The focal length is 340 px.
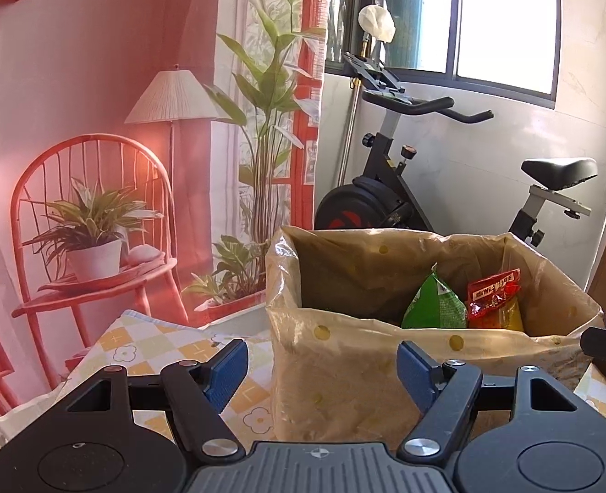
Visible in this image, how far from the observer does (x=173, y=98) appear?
27.27 inches

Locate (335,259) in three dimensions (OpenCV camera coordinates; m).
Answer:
(0.037, 0.015, 0.389)

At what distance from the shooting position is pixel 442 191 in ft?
4.345

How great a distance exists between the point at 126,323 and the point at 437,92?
1.331 m

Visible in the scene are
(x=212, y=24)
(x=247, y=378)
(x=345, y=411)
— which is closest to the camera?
(x=345, y=411)

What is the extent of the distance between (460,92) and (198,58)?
980 mm

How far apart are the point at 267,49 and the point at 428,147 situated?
0.813m

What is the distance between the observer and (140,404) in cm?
8.5

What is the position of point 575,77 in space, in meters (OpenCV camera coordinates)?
(0.914, -0.601, 0.787)

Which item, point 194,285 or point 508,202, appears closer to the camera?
point 194,285

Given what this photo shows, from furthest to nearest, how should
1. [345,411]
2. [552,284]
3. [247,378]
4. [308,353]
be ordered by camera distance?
[247,378] > [552,284] > [345,411] > [308,353]

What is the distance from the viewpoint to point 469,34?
45.69 inches

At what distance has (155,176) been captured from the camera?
0.735m

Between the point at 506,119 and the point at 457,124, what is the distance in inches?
8.25

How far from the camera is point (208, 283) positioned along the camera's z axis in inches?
37.46

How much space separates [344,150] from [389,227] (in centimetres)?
53.9

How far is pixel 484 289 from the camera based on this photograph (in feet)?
1.054

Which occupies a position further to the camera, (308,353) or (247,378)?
(247,378)

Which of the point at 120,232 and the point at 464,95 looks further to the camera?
the point at 464,95

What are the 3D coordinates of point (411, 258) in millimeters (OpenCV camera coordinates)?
(127, 13, 387)

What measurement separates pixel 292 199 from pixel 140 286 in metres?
0.528

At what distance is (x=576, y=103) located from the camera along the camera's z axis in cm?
81.4

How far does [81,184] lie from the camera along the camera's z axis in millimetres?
614
